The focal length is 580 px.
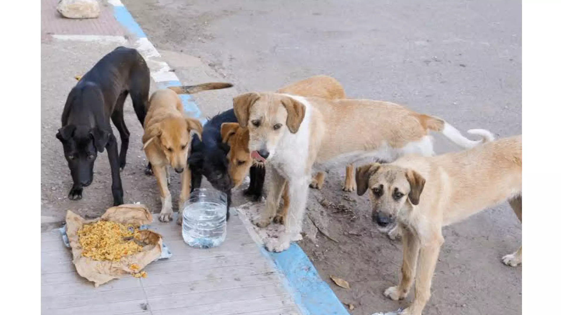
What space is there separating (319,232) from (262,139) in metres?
1.49

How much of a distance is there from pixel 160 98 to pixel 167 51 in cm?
465

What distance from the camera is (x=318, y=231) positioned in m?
5.90

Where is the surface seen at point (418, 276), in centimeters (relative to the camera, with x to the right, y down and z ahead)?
(109, 94, 458)

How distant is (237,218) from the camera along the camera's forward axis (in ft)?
18.6

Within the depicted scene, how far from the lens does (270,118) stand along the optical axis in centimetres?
485

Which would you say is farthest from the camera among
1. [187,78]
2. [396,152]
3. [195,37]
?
[195,37]

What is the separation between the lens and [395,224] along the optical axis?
4.57 meters

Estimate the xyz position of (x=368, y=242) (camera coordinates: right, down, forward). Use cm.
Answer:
(88, 85, 583)

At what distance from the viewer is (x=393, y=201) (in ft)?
14.0

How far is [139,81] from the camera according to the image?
20.8 ft

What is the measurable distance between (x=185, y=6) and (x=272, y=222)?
352 inches

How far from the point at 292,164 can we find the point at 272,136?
41cm

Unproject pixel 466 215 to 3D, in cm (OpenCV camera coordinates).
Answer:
(155, 48, 485)

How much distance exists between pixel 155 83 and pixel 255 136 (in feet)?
13.3

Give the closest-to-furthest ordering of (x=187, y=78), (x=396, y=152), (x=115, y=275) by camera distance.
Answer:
(x=115, y=275) < (x=396, y=152) < (x=187, y=78)

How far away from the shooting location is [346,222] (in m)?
6.10

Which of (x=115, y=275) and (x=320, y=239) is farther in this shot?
(x=320, y=239)

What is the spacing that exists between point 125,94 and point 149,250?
2273 mm

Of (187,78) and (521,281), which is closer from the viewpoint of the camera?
(521,281)

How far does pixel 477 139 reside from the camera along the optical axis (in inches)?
303

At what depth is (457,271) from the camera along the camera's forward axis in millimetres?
5458

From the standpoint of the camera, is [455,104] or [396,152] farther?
[455,104]
